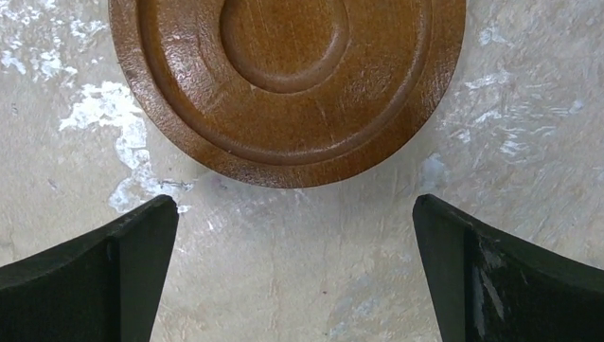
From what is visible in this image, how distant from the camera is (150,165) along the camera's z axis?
0.528 ft

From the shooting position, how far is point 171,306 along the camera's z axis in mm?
193

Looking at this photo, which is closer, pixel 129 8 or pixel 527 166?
pixel 129 8

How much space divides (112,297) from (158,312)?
0.342 feet

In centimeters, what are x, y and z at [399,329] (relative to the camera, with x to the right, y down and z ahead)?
(4.5, 7.2, 19.0)

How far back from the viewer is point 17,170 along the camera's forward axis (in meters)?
0.165

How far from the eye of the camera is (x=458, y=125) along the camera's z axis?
147mm

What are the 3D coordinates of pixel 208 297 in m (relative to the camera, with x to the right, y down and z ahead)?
(-0.043, 0.058, 0.189)

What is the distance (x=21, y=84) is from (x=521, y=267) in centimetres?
17.0

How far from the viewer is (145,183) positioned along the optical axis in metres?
0.165

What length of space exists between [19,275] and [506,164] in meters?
0.151

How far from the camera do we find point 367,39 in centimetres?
12.9

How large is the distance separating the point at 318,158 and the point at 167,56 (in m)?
0.061

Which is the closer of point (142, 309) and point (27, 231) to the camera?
point (142, 309)

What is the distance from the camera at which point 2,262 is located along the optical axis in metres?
0.188

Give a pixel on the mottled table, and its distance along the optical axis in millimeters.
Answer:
[553, 163], 151 millimeters

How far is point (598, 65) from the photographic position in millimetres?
135

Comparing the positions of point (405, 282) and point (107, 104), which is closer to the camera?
point (107, 104)
